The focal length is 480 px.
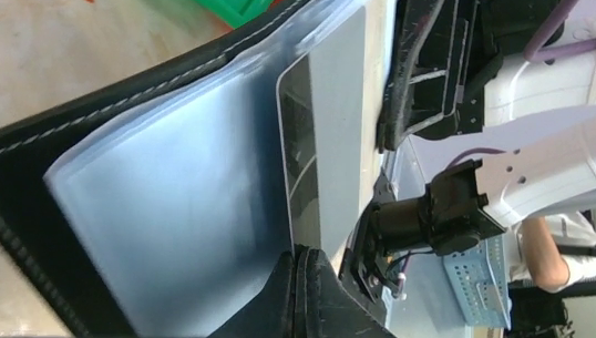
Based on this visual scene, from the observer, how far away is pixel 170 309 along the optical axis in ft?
0.394

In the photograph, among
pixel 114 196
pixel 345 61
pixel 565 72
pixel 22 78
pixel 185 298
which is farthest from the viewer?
pixel 565 72

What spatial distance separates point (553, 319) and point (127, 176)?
16.166ft

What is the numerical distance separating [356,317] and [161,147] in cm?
5.3

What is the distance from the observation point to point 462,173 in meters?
0.525

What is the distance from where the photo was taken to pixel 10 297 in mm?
193

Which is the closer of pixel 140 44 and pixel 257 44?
pixel 257 44

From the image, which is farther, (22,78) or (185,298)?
(22,78)

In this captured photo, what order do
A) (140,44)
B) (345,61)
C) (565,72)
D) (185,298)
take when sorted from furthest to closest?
(565,72) → (140,44) → (345,61) → (185,298)

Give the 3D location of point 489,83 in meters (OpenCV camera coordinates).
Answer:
(0.139, -0.062, 0.350)

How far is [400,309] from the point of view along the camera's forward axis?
2.046 ft

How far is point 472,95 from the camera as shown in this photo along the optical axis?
0.353 m

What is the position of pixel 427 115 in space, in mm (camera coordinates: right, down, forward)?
(65, -26, 242)

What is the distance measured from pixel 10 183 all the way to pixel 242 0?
0.275m

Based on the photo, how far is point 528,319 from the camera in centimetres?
425.8

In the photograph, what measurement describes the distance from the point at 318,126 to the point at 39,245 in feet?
0.255

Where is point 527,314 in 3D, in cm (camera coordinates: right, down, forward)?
(210.2, 132.6, 424.7)

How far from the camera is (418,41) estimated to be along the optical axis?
21.0 cm

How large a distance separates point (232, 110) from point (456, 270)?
86.4cm

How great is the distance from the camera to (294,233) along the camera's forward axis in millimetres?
144

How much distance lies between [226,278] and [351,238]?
412 millimetres

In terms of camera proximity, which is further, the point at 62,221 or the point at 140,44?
the point at 140,44

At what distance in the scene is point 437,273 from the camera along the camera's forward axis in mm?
839
